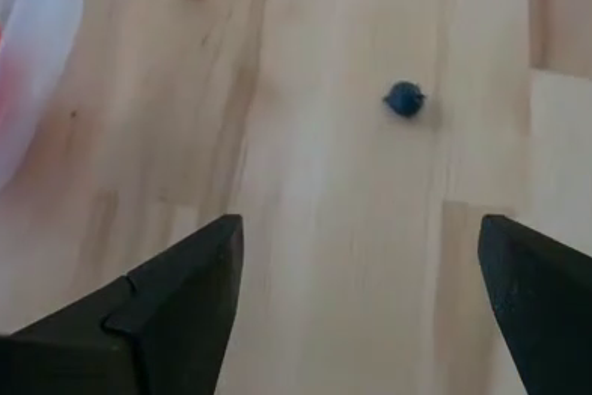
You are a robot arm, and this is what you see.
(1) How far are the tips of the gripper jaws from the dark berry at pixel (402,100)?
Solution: 4.3 inches
